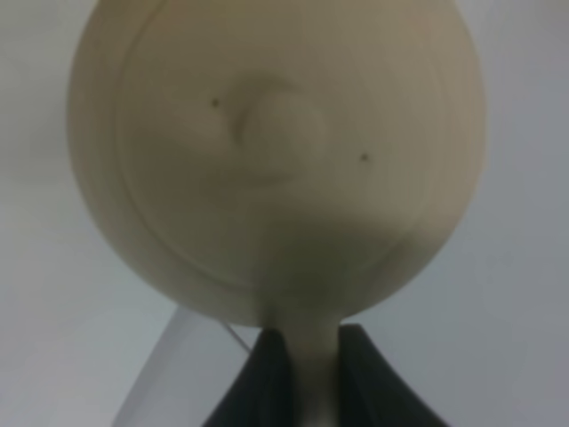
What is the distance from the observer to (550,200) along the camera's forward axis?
0.264m

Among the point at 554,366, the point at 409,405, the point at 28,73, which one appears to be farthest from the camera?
the point at 554,366

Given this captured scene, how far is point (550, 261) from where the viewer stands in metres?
0.275

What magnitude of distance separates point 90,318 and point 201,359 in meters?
0.120

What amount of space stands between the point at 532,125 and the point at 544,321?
10.5 cm

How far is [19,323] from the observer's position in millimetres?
276

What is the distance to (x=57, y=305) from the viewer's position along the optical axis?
28.5 centimetres

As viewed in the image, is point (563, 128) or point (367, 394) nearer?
point (367, 394)

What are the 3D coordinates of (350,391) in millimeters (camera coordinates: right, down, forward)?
(12, 31, 95)

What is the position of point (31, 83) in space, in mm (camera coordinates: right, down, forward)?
(-99, -53, 213)

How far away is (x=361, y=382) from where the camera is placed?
0.299 feet

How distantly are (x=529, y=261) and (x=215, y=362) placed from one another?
0.233 m

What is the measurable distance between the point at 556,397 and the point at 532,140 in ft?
0.477

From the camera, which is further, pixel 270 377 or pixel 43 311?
pixel 43 311

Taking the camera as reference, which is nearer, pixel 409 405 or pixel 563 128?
pixel 409 405

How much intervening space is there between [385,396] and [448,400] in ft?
0.836

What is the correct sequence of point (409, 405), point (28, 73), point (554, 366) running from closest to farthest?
point (409, 405) < point (28, 73) < point (554, 366)

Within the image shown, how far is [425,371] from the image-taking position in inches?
12.41

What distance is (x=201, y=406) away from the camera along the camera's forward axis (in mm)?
416

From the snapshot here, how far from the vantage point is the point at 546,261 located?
0.276m

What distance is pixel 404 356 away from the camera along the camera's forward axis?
318 millimetres

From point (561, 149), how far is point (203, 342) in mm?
275

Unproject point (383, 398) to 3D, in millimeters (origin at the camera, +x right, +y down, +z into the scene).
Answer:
(16, 29, 86)
